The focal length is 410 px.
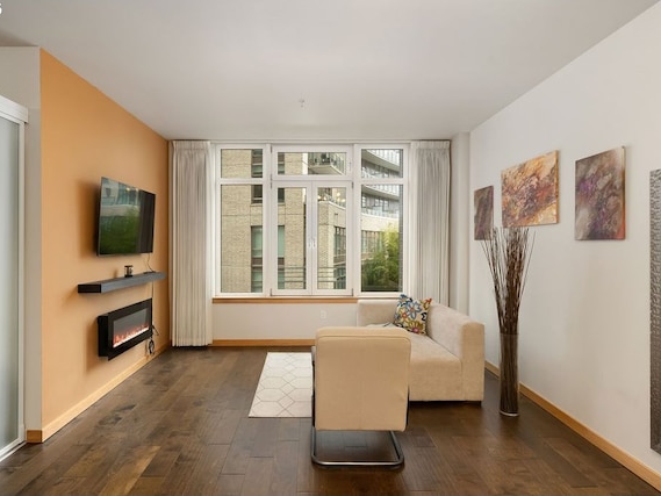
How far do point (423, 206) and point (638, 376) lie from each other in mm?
3398

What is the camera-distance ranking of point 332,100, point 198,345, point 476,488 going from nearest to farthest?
point 476,488 < point 332,100 < point 198,345

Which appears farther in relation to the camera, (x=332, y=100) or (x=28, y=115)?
(x=332, y=100)

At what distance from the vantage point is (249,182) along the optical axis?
19.0 feet

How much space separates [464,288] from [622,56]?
10.4 ft

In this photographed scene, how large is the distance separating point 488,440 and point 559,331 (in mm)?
1088

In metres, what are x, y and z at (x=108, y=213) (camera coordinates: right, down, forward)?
(-1.99, -0.31, 3.66)

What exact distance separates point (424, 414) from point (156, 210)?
3.90 meters

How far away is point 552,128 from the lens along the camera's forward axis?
11.4 feet

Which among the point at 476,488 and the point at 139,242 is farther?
the point at 139,242

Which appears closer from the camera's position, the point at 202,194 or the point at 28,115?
the point at 28,115

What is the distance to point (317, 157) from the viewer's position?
5.84m

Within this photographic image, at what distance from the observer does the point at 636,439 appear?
2.60 metres

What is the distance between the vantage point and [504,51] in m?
3.04

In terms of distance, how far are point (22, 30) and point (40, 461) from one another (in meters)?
2.80

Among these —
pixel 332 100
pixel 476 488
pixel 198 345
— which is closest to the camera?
pixel 476 488

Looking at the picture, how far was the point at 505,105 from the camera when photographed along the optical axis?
4.25 metres

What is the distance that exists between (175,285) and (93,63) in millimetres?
3014

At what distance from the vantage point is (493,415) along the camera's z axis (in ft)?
11.3

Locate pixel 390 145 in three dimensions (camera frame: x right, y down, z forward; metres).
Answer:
(0.84, -1.44, 5.86)

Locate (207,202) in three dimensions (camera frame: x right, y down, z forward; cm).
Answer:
(-166, -61, 554)

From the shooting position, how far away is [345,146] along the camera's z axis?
5.84 m

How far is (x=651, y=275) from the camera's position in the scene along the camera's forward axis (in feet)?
8.08
